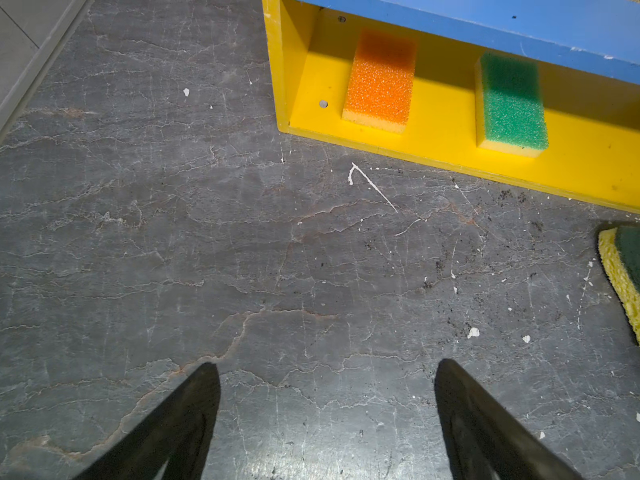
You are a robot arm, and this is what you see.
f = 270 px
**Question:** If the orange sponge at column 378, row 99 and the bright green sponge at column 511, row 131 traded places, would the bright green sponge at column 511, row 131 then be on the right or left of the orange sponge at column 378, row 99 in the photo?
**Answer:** Left

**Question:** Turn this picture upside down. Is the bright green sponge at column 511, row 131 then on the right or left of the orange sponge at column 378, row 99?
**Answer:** Left

